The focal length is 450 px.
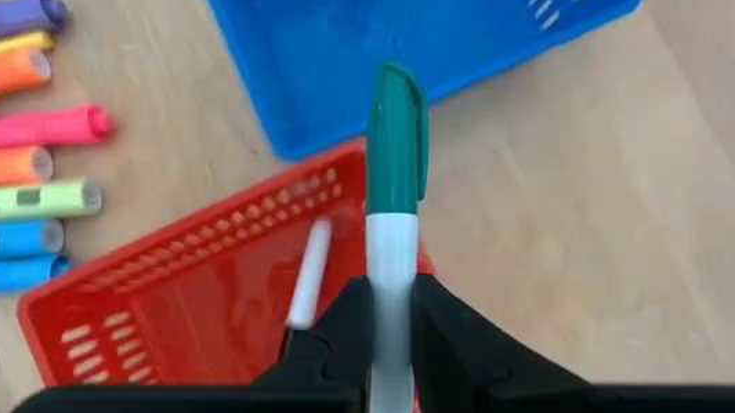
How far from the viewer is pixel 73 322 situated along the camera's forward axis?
0.177 meters

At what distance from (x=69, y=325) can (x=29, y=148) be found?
94 mm

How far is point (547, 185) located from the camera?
226mm

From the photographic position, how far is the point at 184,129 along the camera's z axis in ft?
0.739

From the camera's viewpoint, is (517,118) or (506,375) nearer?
(506,375)

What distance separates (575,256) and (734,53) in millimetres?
128

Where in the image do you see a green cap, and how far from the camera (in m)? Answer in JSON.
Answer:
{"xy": [394, 145], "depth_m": 0.099}

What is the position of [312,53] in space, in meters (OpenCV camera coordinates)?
(-0.028, -0.078, 0.229)

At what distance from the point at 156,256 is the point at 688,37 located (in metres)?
0.273

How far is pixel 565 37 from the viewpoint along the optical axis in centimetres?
17.8

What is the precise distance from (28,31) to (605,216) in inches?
11.95

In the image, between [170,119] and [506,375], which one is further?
[170,119]

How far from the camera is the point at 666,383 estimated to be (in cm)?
22.2

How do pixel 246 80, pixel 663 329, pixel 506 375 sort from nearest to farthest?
pixel 506 375 → pixel 246 80 → pixel 663 329

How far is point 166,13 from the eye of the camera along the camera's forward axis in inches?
9.05

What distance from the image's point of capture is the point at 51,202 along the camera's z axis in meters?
0.204

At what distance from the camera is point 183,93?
0.227 m

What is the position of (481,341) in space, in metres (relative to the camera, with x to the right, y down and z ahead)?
(0.018, 0.022, 0.072)
